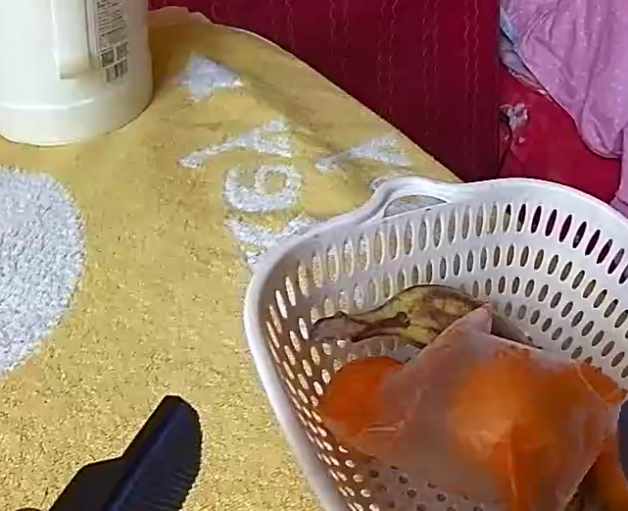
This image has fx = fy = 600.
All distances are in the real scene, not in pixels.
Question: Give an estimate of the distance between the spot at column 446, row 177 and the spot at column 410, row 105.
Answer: about 79.4 centimeters

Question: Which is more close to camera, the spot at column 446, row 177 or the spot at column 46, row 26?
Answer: the spot at column 46, row 26

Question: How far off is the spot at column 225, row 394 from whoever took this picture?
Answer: about 24.4 centimeters

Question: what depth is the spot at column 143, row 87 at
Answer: about 39.5 centimeters

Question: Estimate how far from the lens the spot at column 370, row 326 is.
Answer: about 22.3 centimeters

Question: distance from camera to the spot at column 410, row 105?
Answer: about 112.9 centimeters

